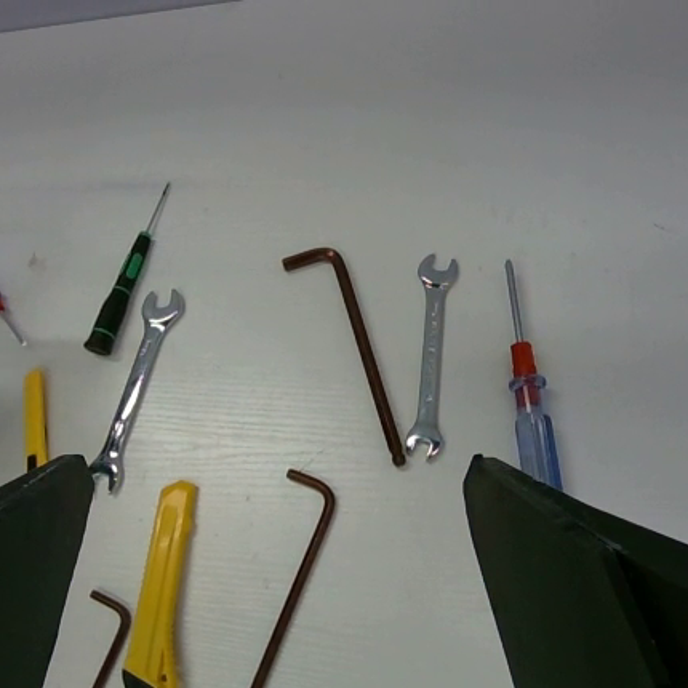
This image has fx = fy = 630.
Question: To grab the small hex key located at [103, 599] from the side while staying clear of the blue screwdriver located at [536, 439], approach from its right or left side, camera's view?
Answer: Left.

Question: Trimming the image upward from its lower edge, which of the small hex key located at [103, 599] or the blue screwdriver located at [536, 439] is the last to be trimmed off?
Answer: The blue screwdriver.

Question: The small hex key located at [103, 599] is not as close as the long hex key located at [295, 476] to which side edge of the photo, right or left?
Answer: Right.

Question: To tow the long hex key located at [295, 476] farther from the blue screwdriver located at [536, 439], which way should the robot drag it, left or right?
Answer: Left.

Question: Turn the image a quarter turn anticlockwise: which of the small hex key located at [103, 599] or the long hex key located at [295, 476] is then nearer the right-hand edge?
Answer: The small hex key.

